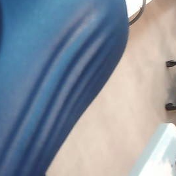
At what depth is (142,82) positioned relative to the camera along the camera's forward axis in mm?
2425

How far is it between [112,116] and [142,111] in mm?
440

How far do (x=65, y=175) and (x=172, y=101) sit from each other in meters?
1.600

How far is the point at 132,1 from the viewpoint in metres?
0.551

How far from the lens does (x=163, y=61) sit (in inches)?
110.31

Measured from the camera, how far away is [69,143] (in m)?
1.651

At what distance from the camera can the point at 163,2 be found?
288.4 cm

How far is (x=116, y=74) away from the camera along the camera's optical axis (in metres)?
2.117

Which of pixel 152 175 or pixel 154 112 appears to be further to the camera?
pixel 154 112

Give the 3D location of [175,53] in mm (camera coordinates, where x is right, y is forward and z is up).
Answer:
(859, 3041, 341)

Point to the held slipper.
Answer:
[3,73]

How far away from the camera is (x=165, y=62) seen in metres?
2.829

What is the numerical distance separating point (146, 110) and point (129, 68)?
1.282 ft

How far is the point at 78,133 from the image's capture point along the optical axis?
67.60 inches

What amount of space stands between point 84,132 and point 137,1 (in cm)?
127.4

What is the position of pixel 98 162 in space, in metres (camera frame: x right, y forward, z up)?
(0.059, 1.851, -0.445)

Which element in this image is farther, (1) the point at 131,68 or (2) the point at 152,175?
(1) the point at 131,68

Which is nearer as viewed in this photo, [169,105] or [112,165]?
[112,165]
